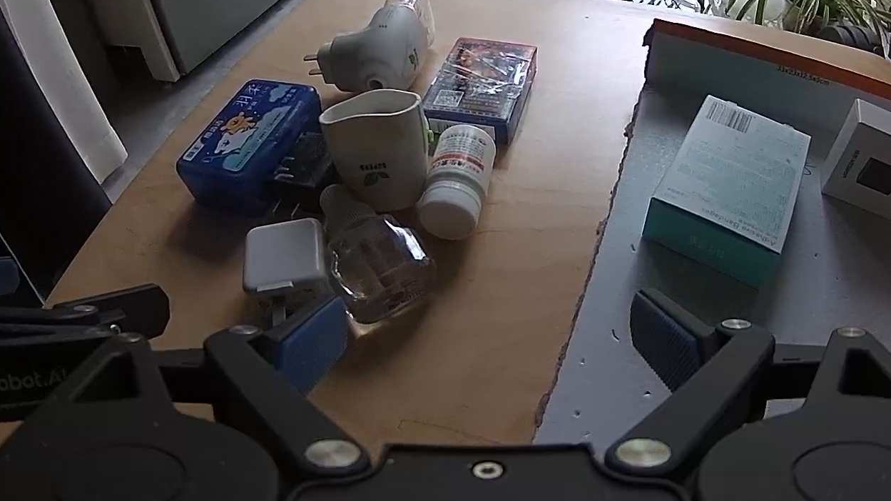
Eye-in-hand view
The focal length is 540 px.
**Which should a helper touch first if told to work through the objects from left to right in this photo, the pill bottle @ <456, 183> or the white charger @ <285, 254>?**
the white charger

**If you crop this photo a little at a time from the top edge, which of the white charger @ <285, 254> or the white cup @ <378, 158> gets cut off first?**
the white cup

